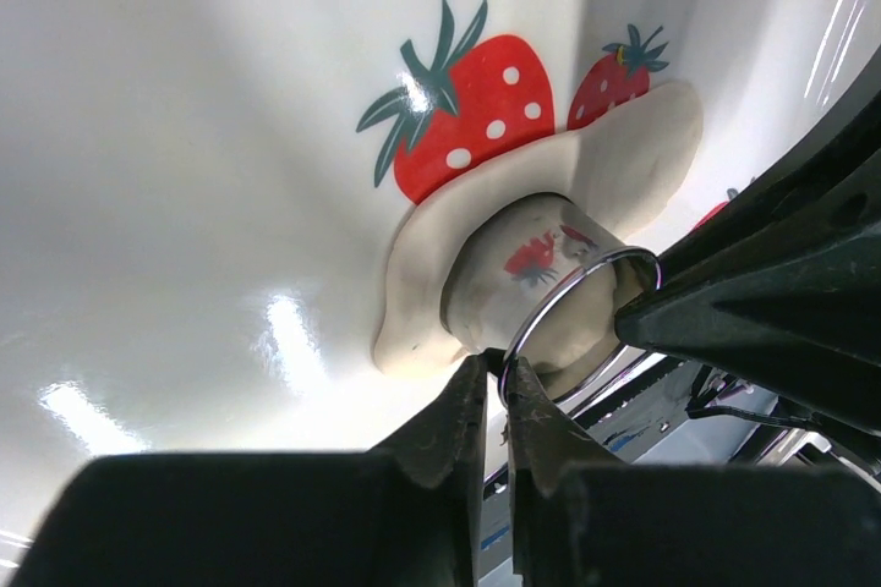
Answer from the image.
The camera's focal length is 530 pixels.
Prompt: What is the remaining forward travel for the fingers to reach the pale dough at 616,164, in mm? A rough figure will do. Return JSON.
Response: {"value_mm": 57}

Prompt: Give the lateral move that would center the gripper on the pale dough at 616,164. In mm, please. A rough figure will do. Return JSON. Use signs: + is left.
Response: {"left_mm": -38}

